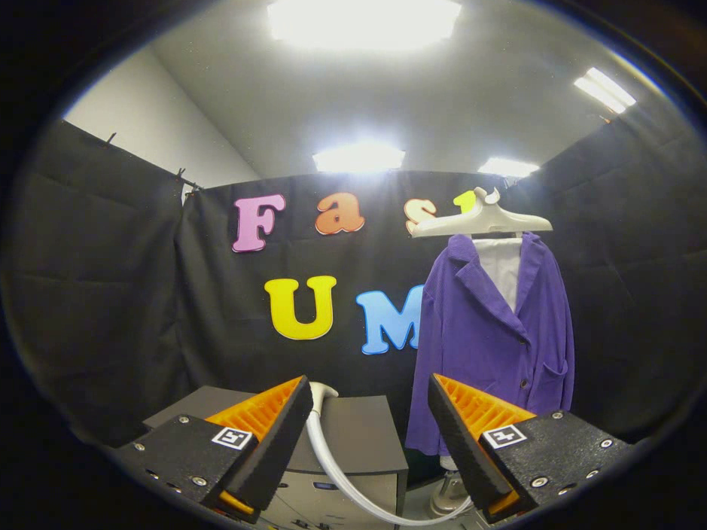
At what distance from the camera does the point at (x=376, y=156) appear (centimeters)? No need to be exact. About 276 centimeters.
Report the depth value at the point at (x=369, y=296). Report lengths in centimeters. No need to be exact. About 102 centimeters.
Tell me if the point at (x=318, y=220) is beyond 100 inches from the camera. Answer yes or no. No.
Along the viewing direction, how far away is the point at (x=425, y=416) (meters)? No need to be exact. About 0.42 meters.
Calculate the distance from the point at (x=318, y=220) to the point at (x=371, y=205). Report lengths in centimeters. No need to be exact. About 26 centimeters.
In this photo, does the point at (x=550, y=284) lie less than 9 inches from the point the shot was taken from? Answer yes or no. No.
